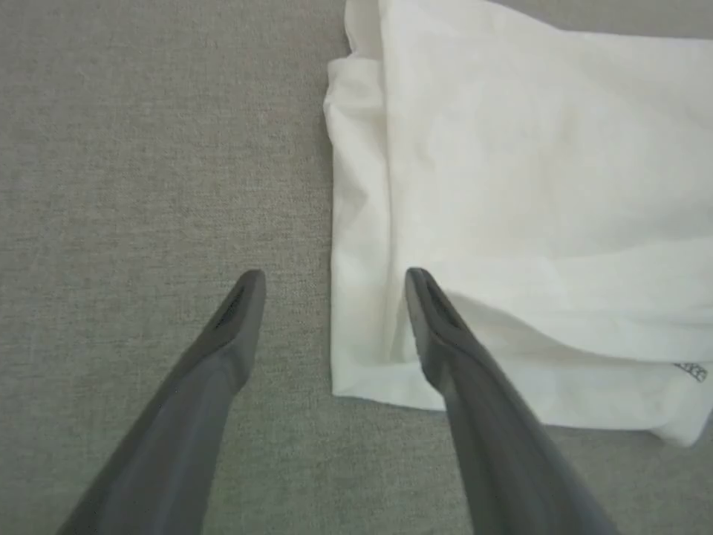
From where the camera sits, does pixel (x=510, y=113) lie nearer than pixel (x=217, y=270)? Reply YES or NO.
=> NO.
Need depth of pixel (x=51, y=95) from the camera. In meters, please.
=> 0.150 metres.
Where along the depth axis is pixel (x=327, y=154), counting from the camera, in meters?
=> 0.171 metres.
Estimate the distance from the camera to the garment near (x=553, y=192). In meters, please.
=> 0.186 metres.
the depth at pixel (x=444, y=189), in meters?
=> 0.169 metres.
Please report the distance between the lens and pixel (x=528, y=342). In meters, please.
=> 0.160 metres.
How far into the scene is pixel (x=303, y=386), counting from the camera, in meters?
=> 0.135 metres.
